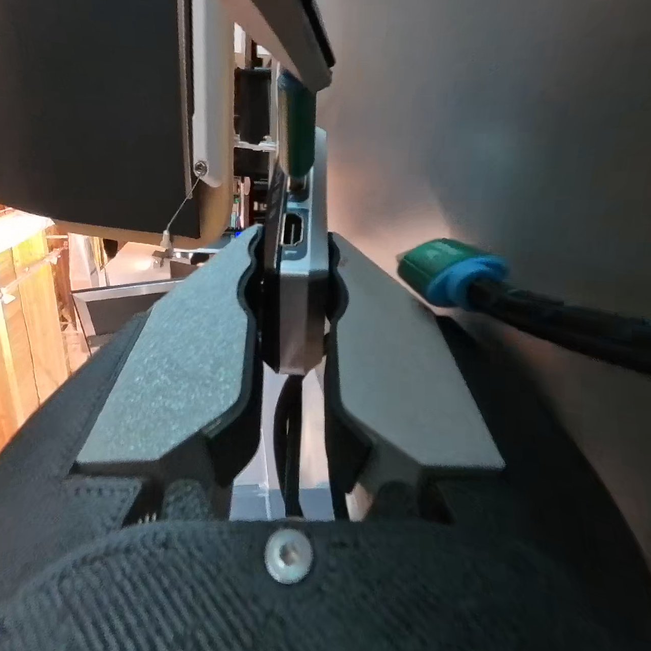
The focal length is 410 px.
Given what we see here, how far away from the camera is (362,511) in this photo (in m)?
0.228

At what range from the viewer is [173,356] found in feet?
0.268

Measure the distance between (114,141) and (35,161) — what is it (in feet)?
0.420

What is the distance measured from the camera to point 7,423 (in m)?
4.324

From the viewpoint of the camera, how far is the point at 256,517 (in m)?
0.225

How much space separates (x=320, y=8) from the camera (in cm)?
27.5

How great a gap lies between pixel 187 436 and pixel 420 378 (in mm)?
44

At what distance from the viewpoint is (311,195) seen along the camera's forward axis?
12.0cm

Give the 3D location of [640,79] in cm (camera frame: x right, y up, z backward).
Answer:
(5.5, 4.4, -7.1)

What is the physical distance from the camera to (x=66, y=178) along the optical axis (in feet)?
1.240

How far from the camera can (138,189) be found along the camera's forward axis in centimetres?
35.0

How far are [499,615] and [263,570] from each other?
2.7 centimetres

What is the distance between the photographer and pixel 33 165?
398 mm

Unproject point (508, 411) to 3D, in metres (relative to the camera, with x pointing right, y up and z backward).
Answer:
(0.032, -0.014, -0.078)

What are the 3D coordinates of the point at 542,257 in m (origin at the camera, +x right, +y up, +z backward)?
(0.050, 0.017, -0.097)
